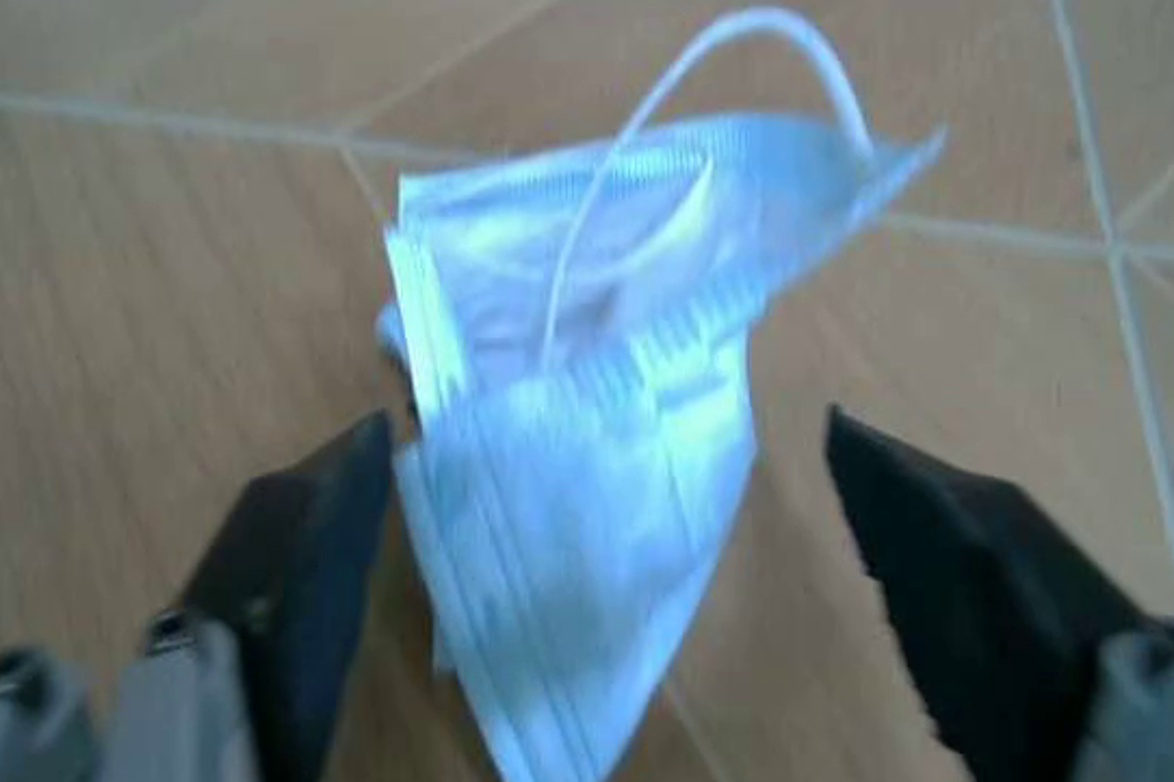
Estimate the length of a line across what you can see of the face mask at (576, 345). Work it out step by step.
Physical size ≈ 16.9 cm
Endpoints: (432, 621), (753, 9)
Size in the image = √((753 - 432)² + (621 - 9)²) = 691 px
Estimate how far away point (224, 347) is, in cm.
17.3
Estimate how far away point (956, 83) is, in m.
0.198
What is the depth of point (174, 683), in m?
0.072
